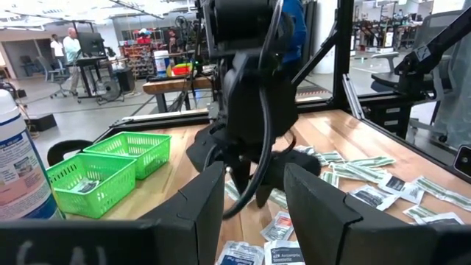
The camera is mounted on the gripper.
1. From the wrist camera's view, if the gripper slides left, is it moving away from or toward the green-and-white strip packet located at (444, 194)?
away from
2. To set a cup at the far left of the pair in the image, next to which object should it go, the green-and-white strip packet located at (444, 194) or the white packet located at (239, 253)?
the white packet
